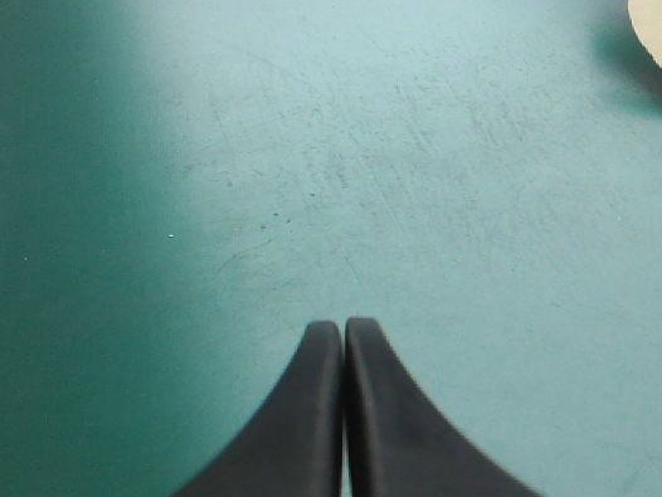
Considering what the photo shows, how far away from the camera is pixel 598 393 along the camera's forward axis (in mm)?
323

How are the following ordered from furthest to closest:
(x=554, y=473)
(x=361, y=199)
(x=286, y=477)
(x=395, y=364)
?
(x=361, y=199) > (x=554, y=473) > (x=395, y=364) > (x=286, y=477)

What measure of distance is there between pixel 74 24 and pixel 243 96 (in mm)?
196

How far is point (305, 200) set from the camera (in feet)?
1.353

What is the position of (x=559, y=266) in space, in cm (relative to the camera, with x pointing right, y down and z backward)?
(13.7, 1.0, -37.6)

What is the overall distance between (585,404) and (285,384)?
0.268 metres

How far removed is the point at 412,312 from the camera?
0.354 meters

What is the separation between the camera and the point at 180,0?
586 mm

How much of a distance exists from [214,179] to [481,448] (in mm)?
241

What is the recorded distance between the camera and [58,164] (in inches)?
17.26

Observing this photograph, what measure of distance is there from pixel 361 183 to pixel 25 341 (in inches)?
8.76

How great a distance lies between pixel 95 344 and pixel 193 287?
0.195 feet

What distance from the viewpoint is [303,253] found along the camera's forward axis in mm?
383

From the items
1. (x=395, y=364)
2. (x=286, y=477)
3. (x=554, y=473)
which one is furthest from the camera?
(x=554, y=473)

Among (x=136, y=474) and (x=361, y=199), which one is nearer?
(x=136, y=474)

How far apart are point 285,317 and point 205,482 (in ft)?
0.929

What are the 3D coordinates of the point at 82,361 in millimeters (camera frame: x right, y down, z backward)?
(-131, 59, -337)

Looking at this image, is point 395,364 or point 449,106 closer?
point 395,364

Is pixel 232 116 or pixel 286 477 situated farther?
pixel 232 116

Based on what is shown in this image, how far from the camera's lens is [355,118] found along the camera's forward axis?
46.8 centimetres

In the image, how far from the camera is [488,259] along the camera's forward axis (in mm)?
379

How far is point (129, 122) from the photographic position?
467mm

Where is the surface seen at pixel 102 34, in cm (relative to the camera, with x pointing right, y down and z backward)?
(-20.3, -19.1, -54.7)
